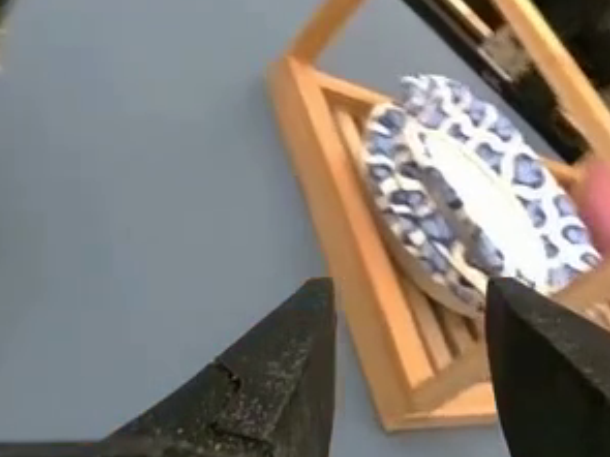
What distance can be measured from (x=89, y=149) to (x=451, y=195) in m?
0.181

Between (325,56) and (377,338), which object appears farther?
(325,56)

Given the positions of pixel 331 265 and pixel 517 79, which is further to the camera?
pixel 517 79

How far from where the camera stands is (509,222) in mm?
458

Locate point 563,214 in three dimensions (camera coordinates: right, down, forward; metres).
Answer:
(0.185, -0.010, 0.467)

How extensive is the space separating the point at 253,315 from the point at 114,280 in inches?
2.64

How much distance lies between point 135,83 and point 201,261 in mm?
114

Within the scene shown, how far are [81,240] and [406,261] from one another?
180 mm

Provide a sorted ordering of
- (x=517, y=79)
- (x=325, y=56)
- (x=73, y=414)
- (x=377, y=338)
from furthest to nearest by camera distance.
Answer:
1. (x=517, y=79)
2. (x=325, y=56)
3. (x=377, y=338)
4. (x=73, y=414)

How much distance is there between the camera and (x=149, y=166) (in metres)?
0.338

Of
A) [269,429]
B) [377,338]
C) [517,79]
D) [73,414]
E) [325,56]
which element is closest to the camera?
[269,429]

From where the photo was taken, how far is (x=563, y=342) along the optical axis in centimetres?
8.0

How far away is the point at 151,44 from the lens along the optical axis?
1.298 ft

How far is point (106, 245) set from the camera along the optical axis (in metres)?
0.295

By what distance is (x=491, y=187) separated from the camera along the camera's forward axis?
47.5 centimetres

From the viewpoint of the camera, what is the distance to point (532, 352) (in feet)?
0.276

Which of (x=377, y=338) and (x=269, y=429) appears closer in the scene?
(x=269, y=429)

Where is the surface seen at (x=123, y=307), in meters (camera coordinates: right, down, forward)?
(-0.074, 0.032, 0.282)

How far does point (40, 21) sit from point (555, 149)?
21.35 inches

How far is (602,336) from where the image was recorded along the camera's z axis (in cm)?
8.1

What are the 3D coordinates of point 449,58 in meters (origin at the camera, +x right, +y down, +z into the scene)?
(0.151, -0.176, 0.680)

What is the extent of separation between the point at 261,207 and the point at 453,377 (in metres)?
0.136

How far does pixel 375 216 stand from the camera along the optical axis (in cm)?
38.5
